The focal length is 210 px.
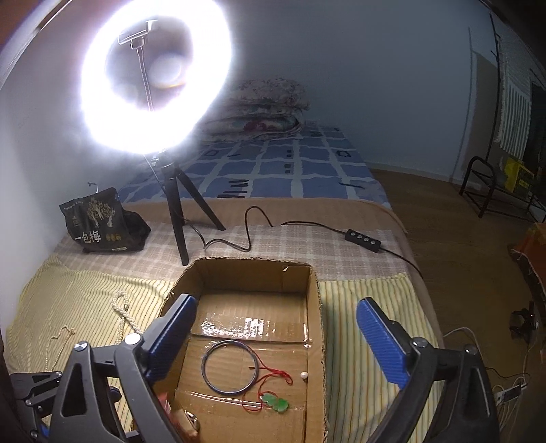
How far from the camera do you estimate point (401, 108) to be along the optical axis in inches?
44.42

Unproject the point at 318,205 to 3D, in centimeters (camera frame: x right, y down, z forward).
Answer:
(10.2, -7.2, 47.7)

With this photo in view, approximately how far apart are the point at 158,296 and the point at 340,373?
29.0 cm

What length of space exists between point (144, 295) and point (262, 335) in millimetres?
215

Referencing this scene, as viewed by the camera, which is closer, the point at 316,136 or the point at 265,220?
the point at 265,220

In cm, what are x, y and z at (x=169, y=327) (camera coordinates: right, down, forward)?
(-4.7, 4.0, 7.9)

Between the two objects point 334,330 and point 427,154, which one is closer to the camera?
point 334,330

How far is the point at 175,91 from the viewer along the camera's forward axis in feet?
0.69

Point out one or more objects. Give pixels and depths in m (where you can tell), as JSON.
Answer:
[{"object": "dark bangle", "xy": [230, 366]}, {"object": "loose pearl", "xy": [304, 375], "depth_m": 0.202}, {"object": "green pendant", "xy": [275, 402], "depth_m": 0.179}]

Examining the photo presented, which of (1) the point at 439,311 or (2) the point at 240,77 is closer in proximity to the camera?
(1) the point at 439,311

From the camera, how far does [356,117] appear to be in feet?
4.12

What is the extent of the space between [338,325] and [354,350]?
4.2 cm

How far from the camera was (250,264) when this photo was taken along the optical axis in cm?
27.2

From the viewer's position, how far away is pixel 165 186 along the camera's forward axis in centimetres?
31.9

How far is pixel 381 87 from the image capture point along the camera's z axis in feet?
3.48

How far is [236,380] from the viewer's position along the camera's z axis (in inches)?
7.95

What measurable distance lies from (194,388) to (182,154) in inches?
40.15

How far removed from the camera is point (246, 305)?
28.2 centimetres
